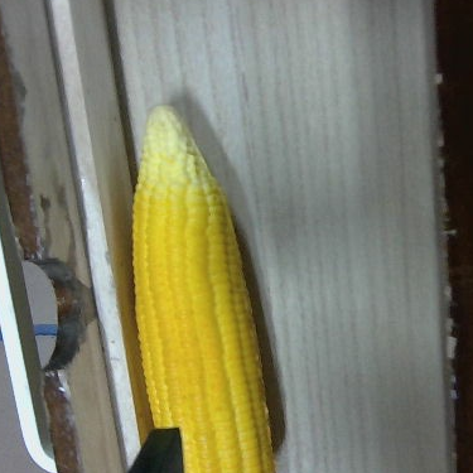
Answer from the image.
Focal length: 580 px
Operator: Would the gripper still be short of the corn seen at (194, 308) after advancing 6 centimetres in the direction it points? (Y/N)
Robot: Y
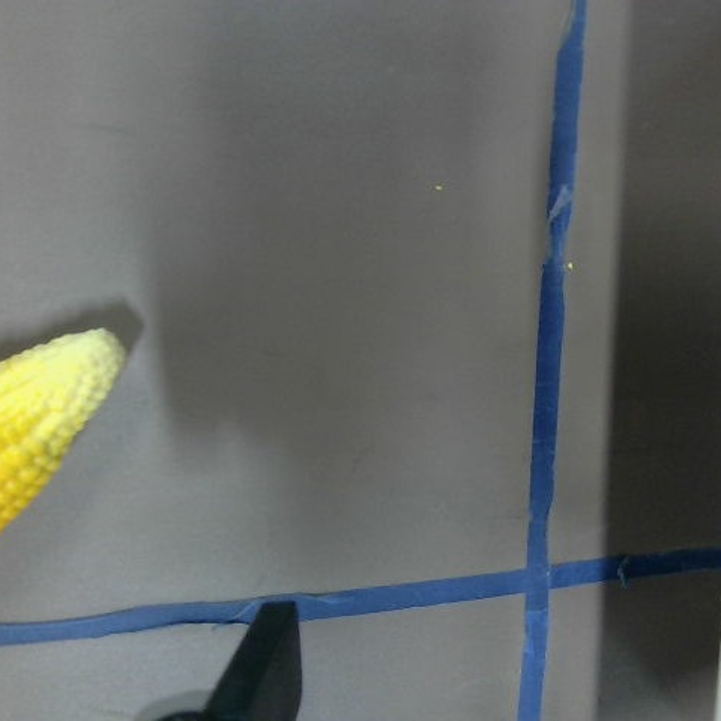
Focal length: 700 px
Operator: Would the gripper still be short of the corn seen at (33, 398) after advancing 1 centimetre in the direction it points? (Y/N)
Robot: Y
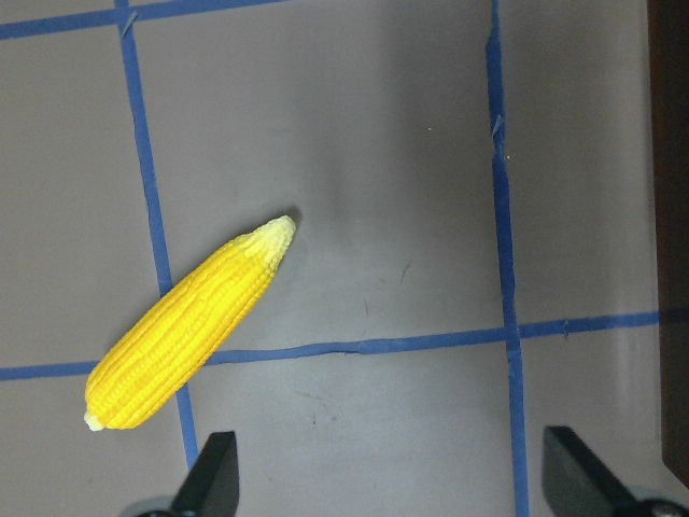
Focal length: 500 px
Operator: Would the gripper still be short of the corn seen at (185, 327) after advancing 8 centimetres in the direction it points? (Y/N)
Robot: Y
